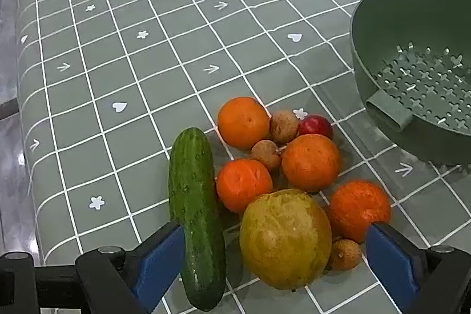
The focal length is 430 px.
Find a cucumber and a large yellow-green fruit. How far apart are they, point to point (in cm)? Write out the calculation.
Cucumber: pixel (195, 210), depth ~ 29.8 cm
Large yellow-green fruit: pixel (285, 238), depth ~ 26.2 cm
Difference in the image plane ~ 6.4 cm
Depth difference = 29.8 - 26.2 = 3.6 cm
Straight-line distance = sqrt(difference in the image plane**2 + depth difference**2) = sqrt(6.4**2 + 3.6**2) = 7.3 cm
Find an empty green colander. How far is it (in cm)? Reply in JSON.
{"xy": [455, 79], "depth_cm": 41.6}
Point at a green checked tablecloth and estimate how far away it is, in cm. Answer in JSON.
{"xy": [136, 21], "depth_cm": 47.7}
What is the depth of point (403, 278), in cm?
10.6
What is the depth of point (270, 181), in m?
0.324
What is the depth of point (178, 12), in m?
0.484
